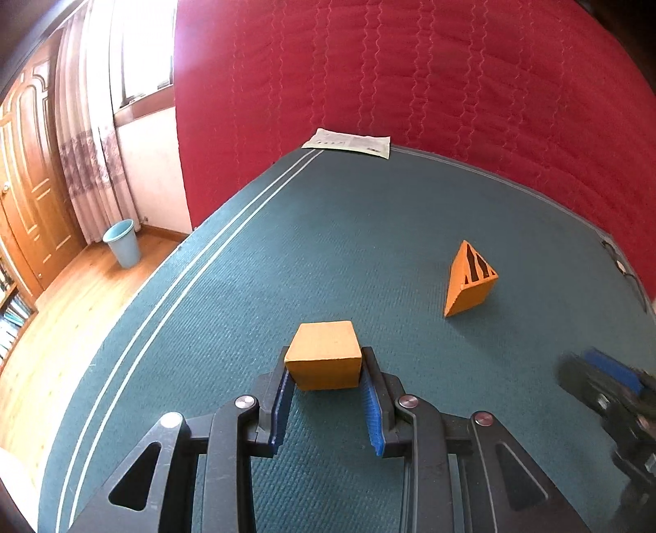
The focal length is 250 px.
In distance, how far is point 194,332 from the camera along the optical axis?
14.5 centimetres

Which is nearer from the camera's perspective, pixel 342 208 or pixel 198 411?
pixel 198 411

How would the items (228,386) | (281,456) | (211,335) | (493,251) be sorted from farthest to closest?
(493,251) > (211,335) > (228,386) > (281,456)

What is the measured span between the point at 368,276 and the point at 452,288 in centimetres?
6.2

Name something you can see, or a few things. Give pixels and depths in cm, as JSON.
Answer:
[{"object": "white paper sheet", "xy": [349, 141], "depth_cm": 38.7}, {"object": "green table", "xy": [328, 229], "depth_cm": 22.1}, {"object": "red quilted backdrop", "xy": [410, 82], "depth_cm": 33.7}, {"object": "blue bin", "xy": [121, 242], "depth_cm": 104.6}, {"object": "orange block", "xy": [323, 354], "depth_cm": 10.0}]

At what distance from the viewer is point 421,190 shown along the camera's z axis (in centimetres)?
29.2

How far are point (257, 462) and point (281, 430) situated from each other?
44 millimetres

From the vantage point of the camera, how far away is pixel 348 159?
34.6 centimetres

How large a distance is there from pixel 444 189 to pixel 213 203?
24.60 inches

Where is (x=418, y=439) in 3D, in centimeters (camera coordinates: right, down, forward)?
(2.6, 4.4, 6.2)

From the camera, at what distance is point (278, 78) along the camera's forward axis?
38.8 centimetres

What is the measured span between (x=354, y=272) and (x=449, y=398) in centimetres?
11.0

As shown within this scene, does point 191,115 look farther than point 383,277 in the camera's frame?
Yes

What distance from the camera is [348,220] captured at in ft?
0.763

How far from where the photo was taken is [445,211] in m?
0.259

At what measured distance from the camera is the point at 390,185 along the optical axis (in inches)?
11.51

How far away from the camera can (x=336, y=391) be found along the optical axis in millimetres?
126

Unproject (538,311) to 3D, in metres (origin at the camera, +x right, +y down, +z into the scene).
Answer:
(0.181, 0.020, 0.166)
